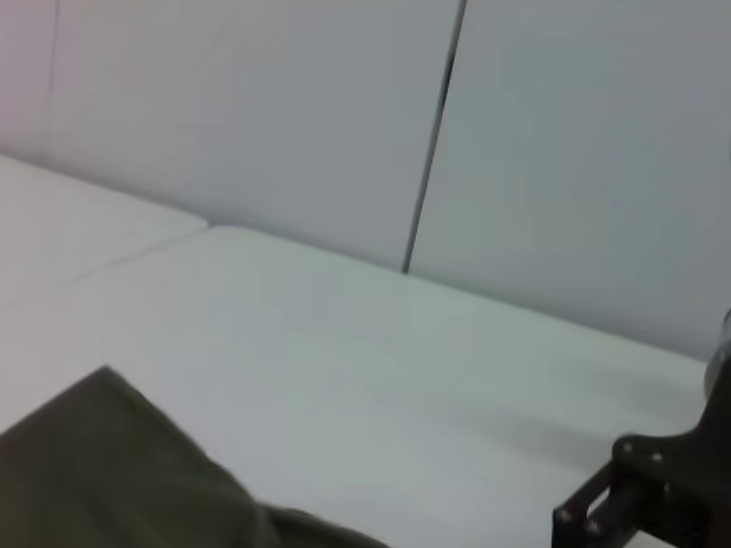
is the spot at pixel (277, 228) more distant from the lens than the spot at pixel (210, 439)
(Y/N)
=> Y
Could you estimate how far the spot at pixel (389, 279) is from the camera, in cm? Digits only.
=> 88.9
From this vantage point, how far off is the spot at pixel (317, 381), in cm? Digits only.
=> 65.5
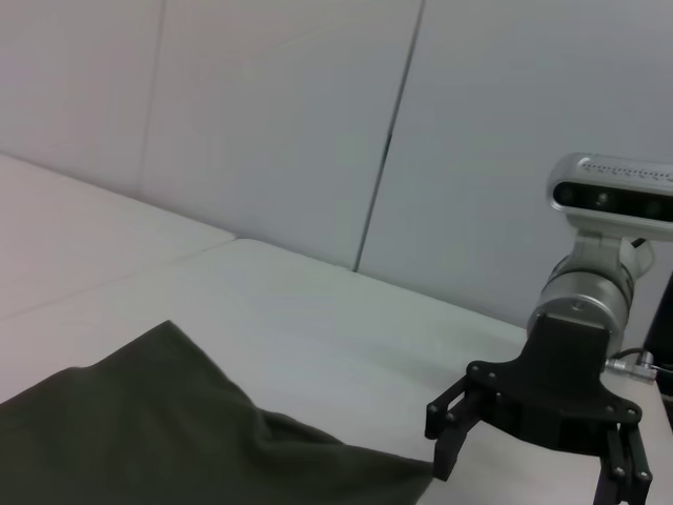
is the spot at pixel (395, 279) more distant from the lens than the spot at pixel (414, 320)
(Y/N)
=> Y
Could you estimate how far the spot at pixel (79, 17) is from the camera, in cm? Digits only.
=> 100.4
From this vantage point, how far off is the spot at pixel (387, 435), in cm? Digits only.
=> 51.6
